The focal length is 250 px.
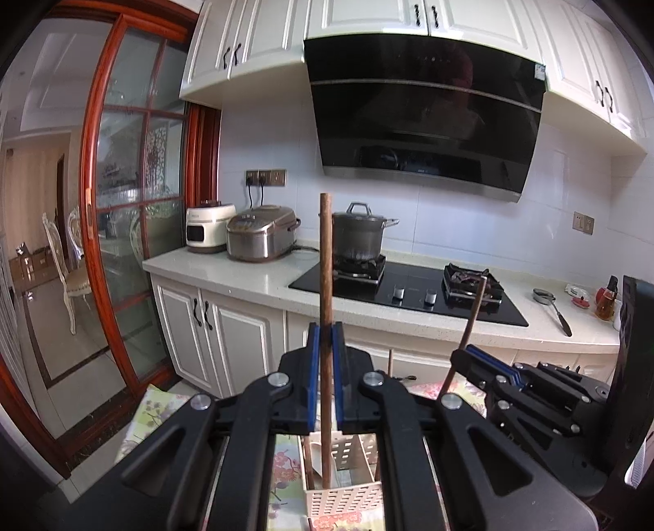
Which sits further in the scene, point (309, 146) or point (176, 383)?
point (176, 383)

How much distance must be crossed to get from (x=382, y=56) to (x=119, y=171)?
125.7cm

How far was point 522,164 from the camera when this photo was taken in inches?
28.33

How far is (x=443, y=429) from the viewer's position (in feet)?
0.184

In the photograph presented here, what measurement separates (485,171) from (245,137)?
1.248 m

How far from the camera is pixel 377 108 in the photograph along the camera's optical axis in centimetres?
79.9

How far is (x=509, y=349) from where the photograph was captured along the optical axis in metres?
0.570

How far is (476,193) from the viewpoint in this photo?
95.9 cm

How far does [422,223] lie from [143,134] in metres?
1.501

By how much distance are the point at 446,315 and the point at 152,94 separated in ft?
5.519

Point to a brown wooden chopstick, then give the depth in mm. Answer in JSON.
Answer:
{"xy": [325, 286], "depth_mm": 126}

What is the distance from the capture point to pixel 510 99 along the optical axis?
0.561 meters

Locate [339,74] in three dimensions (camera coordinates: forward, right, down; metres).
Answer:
(0.732, 0.049, -0.722)

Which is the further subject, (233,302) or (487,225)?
(487,225)

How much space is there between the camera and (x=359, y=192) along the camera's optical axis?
116.3cm

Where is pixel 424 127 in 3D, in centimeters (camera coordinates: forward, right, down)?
(79.7, 37.3, -53.8)

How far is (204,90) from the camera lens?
2.983 ft

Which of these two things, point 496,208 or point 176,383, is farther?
point 176,383

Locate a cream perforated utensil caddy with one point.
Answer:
[348,496]
